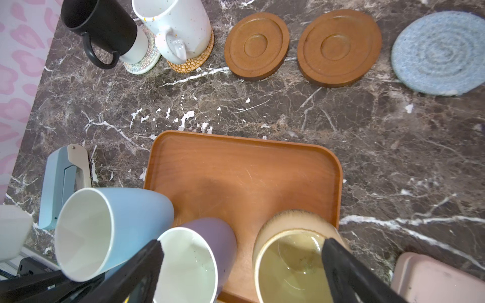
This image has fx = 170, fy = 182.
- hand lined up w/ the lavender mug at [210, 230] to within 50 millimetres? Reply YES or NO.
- NO
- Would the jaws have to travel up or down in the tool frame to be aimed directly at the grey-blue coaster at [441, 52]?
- Up
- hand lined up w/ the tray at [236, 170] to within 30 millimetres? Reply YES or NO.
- NO
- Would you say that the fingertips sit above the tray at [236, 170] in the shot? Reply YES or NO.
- NO
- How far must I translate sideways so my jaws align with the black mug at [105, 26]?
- Left: 21.6 centimetres
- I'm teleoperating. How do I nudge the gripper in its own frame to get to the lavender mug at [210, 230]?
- Left: 3.5 centimetres, down: 8.3 centimetres and forward: 8.1 centimetres
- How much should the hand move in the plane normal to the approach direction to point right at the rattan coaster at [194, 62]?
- Left: 8.4 centimetres and up: 8.3 centimetres
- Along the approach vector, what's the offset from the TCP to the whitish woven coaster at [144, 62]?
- 33.3 centimetres
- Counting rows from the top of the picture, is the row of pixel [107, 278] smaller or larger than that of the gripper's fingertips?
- Larger
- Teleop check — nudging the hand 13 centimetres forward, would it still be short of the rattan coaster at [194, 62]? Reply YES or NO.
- YES
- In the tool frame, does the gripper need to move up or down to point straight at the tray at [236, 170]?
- Down
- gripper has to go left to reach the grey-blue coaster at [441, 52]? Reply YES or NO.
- NO
